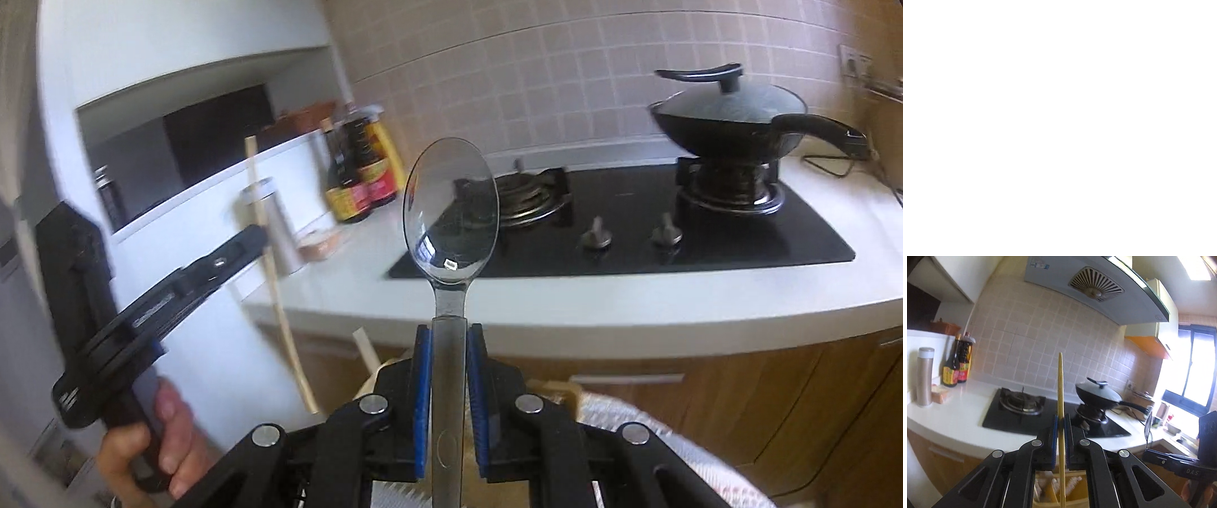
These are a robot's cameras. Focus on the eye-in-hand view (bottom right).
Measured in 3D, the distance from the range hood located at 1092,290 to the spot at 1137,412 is one hundred five centimetres.
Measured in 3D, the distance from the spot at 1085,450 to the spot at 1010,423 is forty centimetres.
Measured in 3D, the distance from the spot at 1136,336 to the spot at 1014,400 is one hundred five centimetres.
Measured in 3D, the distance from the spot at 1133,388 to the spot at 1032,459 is one hundred forty centimetres.
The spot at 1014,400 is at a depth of fifty-five centimetres.
